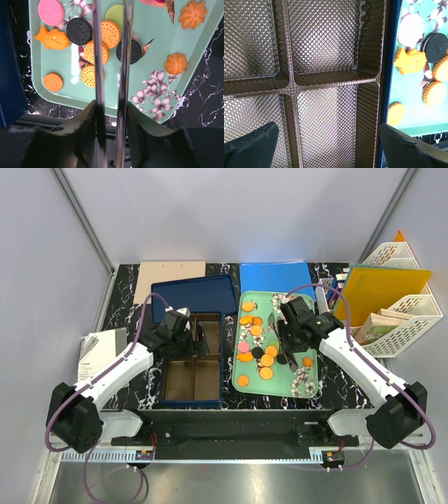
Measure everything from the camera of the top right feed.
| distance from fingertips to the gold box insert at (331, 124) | 4.0 in. |
